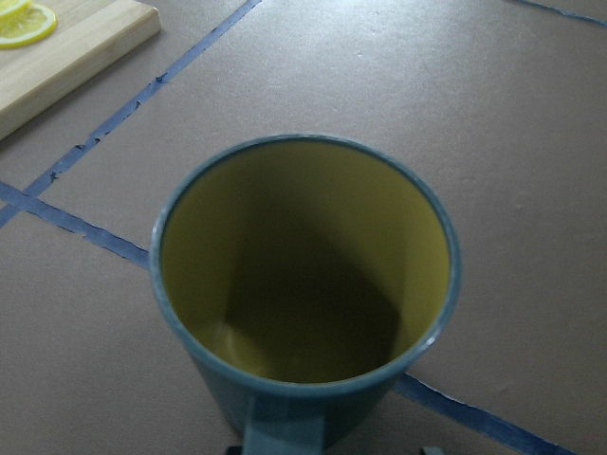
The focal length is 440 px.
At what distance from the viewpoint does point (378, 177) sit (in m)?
0.146

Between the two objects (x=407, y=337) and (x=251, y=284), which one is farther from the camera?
(x=251, y=284)

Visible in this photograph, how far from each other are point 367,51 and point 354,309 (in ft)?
0.765

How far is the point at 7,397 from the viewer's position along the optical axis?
18.0 cm

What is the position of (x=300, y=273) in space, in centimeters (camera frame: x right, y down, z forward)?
(-0.2, 1.9, 19.4)

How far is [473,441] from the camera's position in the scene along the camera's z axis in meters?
0.179

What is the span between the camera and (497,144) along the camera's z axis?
288 mm

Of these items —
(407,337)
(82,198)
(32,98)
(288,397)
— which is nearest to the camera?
(288,397)

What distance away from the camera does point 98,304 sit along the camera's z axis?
0.680 feet

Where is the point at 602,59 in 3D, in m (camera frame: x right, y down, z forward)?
(0.245, -0.140, 0.359)

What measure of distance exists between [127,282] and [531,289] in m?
0.202

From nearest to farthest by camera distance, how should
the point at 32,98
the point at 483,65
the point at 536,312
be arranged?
the point at 536,312 < the point at 32,98 < the point at 483,65

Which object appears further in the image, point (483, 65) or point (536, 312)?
point (483, 65)

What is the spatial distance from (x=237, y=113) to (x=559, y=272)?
214 millimetres

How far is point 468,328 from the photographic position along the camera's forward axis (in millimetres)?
209

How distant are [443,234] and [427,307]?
0.080 ft

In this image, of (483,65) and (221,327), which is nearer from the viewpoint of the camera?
(221,327)

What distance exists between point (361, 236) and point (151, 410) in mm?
111

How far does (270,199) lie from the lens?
0.160 metres

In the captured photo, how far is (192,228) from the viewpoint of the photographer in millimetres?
141

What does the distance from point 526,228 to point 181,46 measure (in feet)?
0.899

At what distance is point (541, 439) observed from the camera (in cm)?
18.1

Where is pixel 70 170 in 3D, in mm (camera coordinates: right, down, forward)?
(-136, -35, 256)
